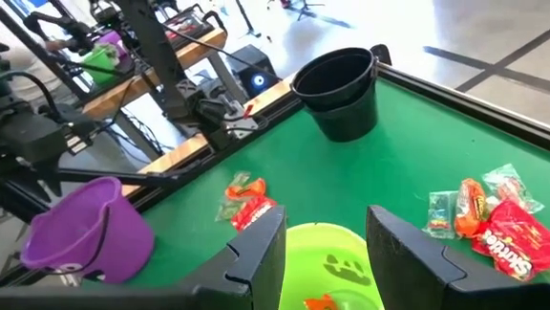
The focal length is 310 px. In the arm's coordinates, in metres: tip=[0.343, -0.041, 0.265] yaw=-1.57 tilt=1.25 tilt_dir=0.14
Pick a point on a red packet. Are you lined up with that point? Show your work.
Red packet: pixel (525, 248)
Where the gripper would land if it went straight down: below the image
Error right in the image ≈ 0.125 m
Error up in the image ≈ 0.114 m
Image right, in the arm's axes = (cos(yaw), sin(yaw)) = (cos(-1.57), sin(-1.57)) = (0.001, -1.000)
Image up, in the arm's axes = (-sin(yaw), cos(yaw)) = (1.000, 0.001)
Move = error right × image right + error up × image up = 0.125 × (0.001, -1.000) + 0.114 × (1.000, 0.001) = (0.114, -0.125) m
Goal = tip + move = (0.343, -0.041) + (0.114, -0.125) = (0.457, -0.166) m
Distance to move = √(0.114² + (-0.125)²) = 0.169 m
Lined up (within 0.02 m)? 0.169 ≥ 0.02, so no
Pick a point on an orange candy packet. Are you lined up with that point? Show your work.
Orange candy packet: pixel (472, 195)
Where the gripper would land if it went straight down: below the image
Error right in the image ≈ 0.105 m
Error up in the image ≈ 0.193 m
Image right, in the arm's axes = (cos(yaw), sin(yaw)) = (cos(-1.57), sin(-1.57)) = (0.001, -1.000)
Image up, in the arm's axes = (-sin(yaw), cos(yaw)) = (1.000, 0.001)
Move = error right × image right + error up × image up = 0.105 × (0.001, -1.000) + 0.193 × (1.000, 0.001) = (0.193, -0.105) m
Goal = tip + move = (0.343, -0.041) + (0.193, -0.105) = (0.536, -0.146) m
Distance to move = √(0.193² + (-0.105)²) = 0.220 m
Lined up (within 0.02 m)? 0.220 ≥ 0.02, so no
